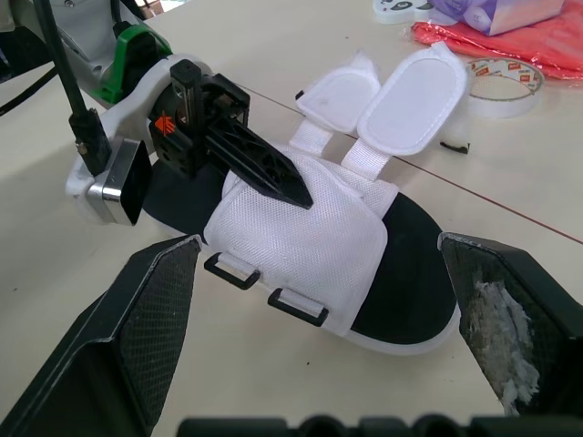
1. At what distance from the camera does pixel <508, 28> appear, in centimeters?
Approximately 37.6 centimeters.
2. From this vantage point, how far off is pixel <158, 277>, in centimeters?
I'd estimate 7.3 centimeters.
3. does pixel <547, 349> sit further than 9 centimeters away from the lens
nope
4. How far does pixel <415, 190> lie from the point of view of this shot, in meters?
The depth is 0.267 meters.
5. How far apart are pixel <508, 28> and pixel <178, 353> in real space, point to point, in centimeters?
Just about 45.9 centimeters.
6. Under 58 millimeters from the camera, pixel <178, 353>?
nope
